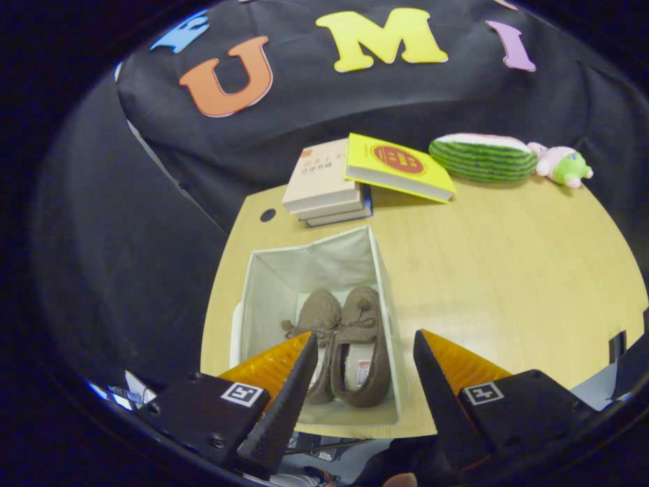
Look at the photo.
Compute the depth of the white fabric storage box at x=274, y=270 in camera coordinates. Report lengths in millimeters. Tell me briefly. About 371 mm.
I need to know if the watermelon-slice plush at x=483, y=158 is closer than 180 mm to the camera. no
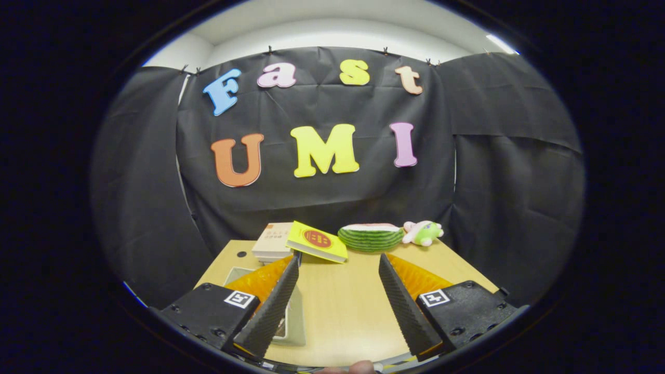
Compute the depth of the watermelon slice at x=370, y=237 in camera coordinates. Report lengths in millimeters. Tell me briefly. About 681 mm.
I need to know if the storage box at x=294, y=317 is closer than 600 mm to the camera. yes
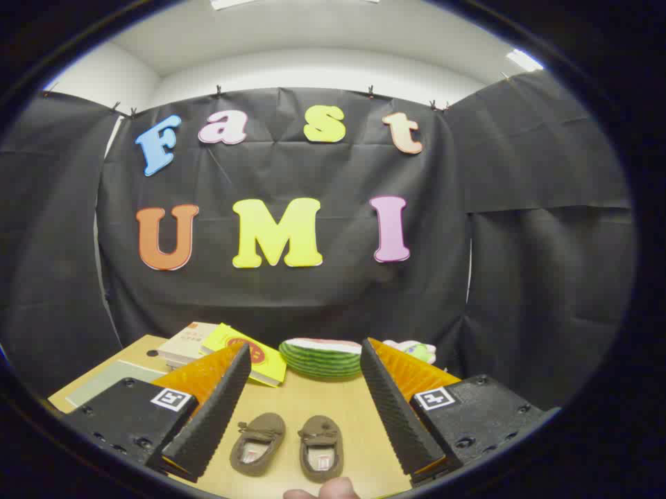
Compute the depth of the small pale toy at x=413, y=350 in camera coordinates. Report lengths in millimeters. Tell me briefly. About 560 mm.
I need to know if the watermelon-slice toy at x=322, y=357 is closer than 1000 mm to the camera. yes
